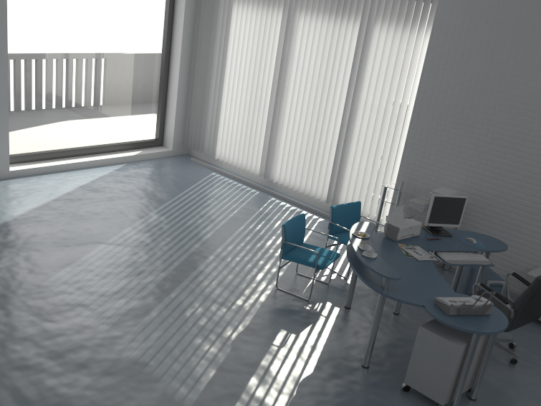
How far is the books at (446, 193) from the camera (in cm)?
718.1
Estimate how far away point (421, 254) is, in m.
5.896
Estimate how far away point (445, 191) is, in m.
7.169
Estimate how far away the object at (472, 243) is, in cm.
629.3
